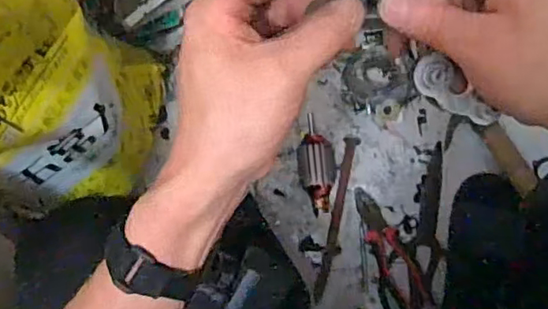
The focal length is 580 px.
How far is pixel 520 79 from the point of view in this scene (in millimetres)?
273

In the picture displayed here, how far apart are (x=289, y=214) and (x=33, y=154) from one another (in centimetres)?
39.1

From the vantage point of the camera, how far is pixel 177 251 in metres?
0.314

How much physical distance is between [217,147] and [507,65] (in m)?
0.144

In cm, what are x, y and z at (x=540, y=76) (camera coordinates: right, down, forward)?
(12.5, -3.6, 27.0)

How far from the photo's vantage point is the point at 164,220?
303mm

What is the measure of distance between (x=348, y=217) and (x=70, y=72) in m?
0.462

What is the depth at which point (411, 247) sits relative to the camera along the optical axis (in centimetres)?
85.2

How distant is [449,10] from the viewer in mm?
280

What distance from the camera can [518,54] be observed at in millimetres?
270

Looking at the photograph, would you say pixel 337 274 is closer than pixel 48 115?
No

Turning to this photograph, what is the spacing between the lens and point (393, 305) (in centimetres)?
84.4

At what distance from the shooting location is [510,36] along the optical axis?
0.886 ft

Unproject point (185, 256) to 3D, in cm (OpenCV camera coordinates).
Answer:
(-4.9, 5.6, 31.8)

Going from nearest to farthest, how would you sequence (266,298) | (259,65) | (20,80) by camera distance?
(259,65), (20,80), (266,298)

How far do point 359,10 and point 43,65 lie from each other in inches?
14.84

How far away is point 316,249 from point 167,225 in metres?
0.582

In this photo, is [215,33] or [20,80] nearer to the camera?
[215,33]

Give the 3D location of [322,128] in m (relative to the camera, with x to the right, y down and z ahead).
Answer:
(0.075, -0.039, 0.881)

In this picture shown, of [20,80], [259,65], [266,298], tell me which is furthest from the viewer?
[266,298]

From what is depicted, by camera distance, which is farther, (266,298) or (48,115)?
(266,298)

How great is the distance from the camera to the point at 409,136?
2.828ft

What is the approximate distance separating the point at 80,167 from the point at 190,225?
43.0 centimetres
